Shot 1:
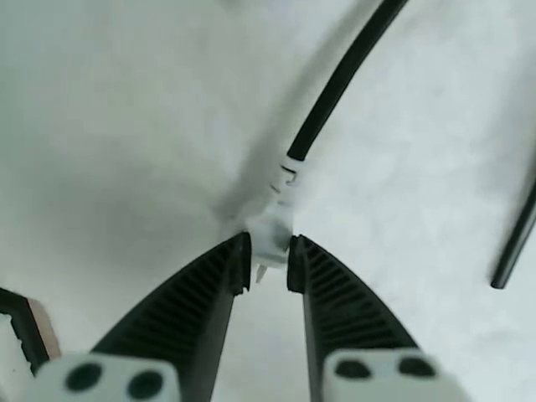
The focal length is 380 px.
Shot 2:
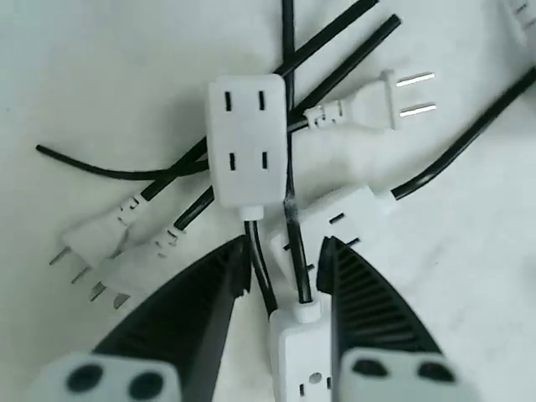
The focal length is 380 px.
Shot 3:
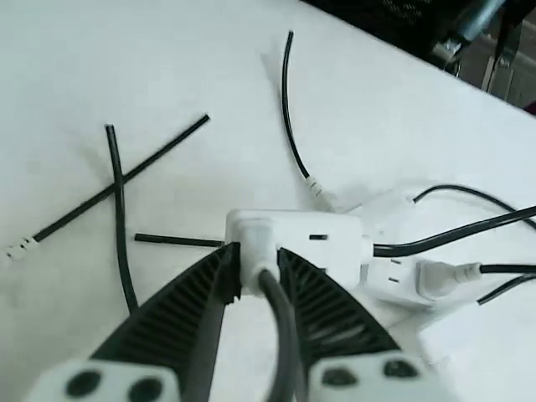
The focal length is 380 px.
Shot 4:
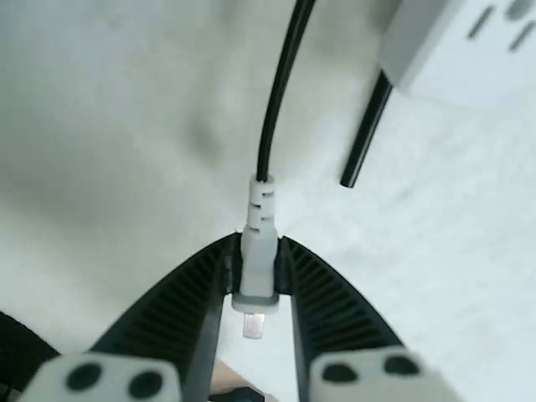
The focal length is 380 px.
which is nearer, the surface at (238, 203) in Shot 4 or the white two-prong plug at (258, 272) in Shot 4 The white two-prong plug at (258, 272) in Shot 4 is nearer the lens.
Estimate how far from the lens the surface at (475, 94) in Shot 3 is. The depth is 35.0 centimetres.
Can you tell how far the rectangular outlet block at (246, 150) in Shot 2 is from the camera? Looks like 14.2 centimetres.
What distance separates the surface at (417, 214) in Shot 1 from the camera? It's 13.4 centimetres away.
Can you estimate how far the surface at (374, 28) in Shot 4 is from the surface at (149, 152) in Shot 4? My estimate is 8.4 centimetres.
